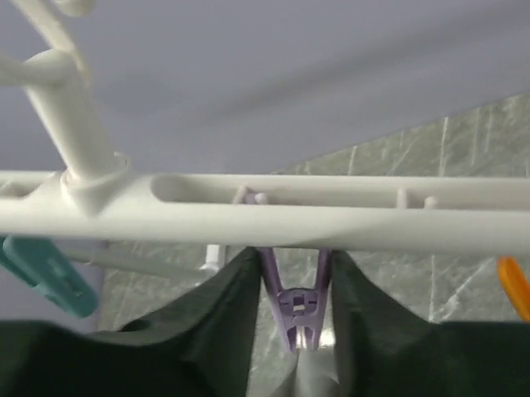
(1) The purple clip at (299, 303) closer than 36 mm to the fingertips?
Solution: yes
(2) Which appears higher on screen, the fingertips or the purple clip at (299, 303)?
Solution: the fingertips
